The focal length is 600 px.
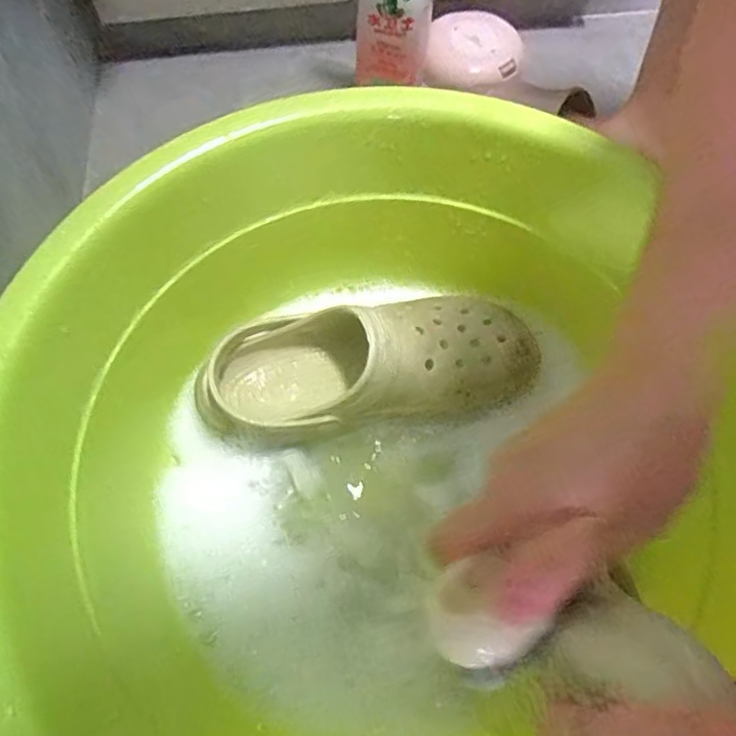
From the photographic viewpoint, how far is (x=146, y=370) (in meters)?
0.493

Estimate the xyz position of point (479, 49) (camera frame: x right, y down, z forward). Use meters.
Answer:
(0.124, -0.356, 0.676)

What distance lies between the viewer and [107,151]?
652 millimetres

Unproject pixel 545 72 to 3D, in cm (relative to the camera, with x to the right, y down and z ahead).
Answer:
(22.2, -37.0, 75.6)

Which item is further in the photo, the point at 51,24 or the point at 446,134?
the point at 51,24

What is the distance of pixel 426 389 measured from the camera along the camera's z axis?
0.443m

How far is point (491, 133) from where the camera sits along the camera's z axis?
0.416 metres

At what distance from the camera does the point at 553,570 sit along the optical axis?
0.226 m

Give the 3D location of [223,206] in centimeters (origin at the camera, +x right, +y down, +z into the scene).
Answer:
(-10.3, -11.5, 43.1)

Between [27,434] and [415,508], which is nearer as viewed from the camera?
[27,434]

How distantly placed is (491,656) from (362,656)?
0.636 ft

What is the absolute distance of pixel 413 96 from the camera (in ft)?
1.381

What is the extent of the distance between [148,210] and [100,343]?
91 mm

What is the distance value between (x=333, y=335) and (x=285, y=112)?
0.175 meters

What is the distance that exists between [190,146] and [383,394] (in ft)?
0.694

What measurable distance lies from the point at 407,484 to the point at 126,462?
26.5 cm

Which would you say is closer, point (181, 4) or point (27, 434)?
point (27, 434)

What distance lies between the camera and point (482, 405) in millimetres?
461

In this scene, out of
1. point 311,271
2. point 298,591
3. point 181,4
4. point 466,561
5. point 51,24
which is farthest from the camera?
point 181,4

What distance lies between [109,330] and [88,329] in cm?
1.9

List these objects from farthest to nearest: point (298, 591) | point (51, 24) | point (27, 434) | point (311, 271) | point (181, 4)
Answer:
point (181, 4) > point (51, 24) > point (311, 271) > point (298, 591) > point (27, 434)

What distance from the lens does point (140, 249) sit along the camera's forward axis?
399mm

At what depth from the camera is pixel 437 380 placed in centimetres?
44.3
